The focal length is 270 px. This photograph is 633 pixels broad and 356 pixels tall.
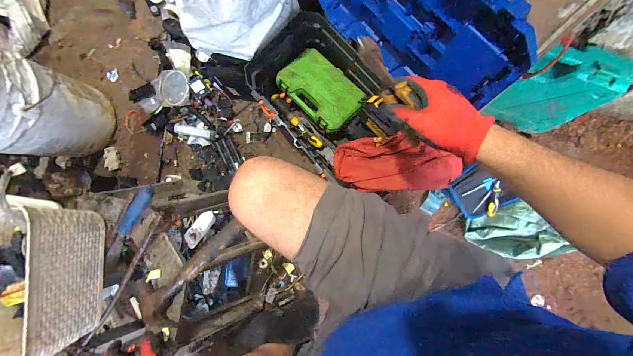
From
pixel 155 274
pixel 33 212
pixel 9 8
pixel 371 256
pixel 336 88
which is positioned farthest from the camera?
pixel 9 8

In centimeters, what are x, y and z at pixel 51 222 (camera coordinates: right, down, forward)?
(-45.7, 7.7, 46.9)

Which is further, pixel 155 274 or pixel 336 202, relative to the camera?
pixel 155 274

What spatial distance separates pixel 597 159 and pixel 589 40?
15.90 inches

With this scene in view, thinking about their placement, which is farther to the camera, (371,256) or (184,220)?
(184,220)

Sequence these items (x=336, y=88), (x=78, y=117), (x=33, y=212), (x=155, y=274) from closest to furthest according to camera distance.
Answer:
(x=33, y=212) < (x=155, y=274) < (x=336, y=88) < (x=78, y=117)

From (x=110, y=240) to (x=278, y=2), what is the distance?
0.66 metres

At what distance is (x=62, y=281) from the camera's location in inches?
18.78

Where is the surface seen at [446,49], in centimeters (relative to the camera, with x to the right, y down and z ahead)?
(24.9, -24.6, 52.2)

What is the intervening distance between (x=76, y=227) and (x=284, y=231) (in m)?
0.43

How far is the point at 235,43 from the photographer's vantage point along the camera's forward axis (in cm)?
66.6

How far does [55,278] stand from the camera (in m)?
0.47

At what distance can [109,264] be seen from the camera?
22.71 inches

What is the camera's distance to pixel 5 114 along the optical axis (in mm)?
671

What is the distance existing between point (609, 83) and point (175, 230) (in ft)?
3.69

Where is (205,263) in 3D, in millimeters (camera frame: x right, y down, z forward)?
(-209, 162, 514)

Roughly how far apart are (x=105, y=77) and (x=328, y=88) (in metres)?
0.85

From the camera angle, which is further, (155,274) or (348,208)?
(155,274)

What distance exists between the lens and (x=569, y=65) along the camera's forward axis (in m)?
0.54

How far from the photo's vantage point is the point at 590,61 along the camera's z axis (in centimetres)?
51.5

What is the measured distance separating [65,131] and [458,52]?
108.9 centimetres

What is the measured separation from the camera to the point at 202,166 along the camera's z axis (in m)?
0.93

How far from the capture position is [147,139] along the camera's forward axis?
3.199ft
